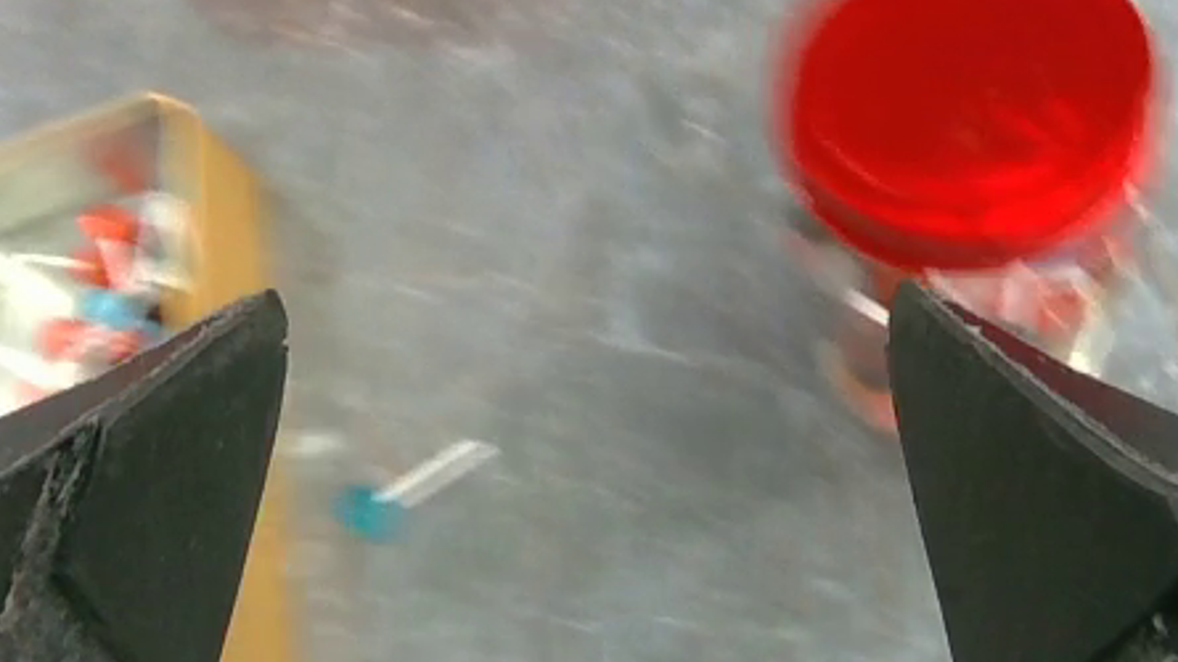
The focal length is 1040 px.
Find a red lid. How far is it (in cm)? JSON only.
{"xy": [967, 75], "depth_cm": 18.0}
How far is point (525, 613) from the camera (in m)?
0.28
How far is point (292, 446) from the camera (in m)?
0.33
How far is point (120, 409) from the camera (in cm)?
9.9
